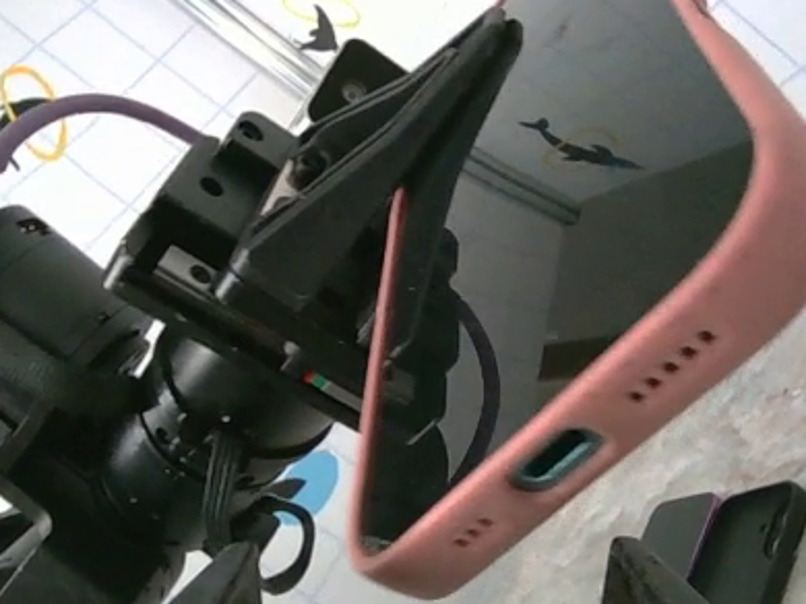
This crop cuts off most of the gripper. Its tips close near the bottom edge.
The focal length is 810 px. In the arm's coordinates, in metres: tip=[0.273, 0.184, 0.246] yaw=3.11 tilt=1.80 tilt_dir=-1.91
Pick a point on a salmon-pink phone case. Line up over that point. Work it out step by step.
Salmon-pink phone case: pixel (769, 261)
Going straight down, the gripper lands at: (434, 584)
Error right in the picture ≈ 0.048 m
Error up in the picture ≈ -0.024 m (measured in the arm's xy plane; from this camera angle, the point appears above the landing spot)
Picture right, in the arm's axes = (cos(yaw), sin(yaw)) = (cos(3.11), sin(3.11)) = (-1.000, 0.032)
Picture up, in the arm's axes = (-sin(yaw), cos(yaw)) = (-0.032, -1.000)
Move = error right · picture right + error up · picture up = 0.048 · (-1.000, 0.032) + (-0.024) · (-0.032, -1.000) = (-0.047, 0.026) m
New position = tip + move = (0.273, 0.184) + (-0.047, 0.026) = (0.226, 0.210) m
Distance to move = √((-0.047)² + 0.026²) = 0.054 m
Lined up already (within 0.02 m)? 0.054 ≥ 0.02, so no
